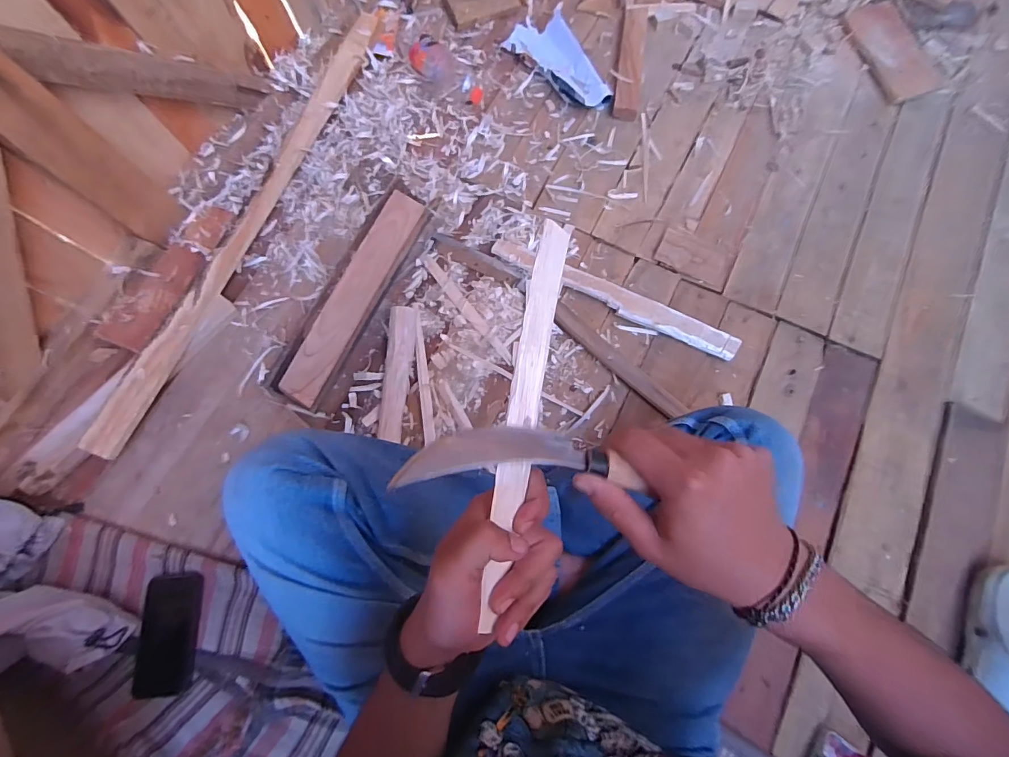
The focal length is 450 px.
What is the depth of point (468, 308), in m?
0.780
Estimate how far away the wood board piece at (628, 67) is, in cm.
92.7
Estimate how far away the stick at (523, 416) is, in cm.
28.4
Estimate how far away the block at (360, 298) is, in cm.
75.0
